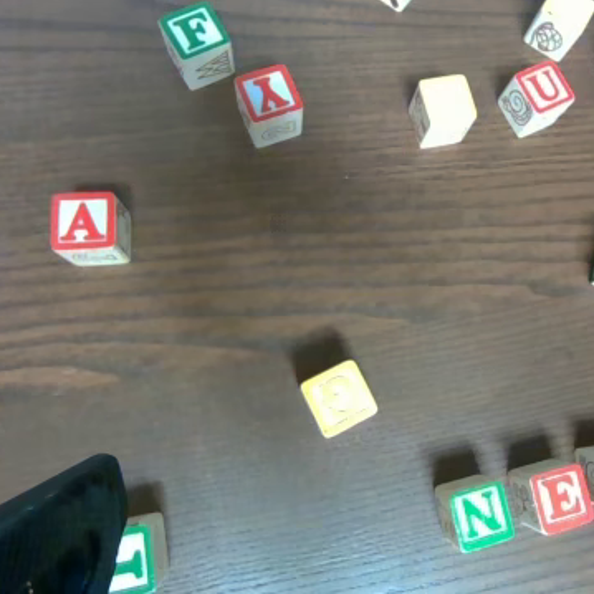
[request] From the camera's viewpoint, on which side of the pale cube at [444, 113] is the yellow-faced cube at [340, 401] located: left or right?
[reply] left
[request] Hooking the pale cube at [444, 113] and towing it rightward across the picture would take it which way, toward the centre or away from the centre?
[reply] away from the centre
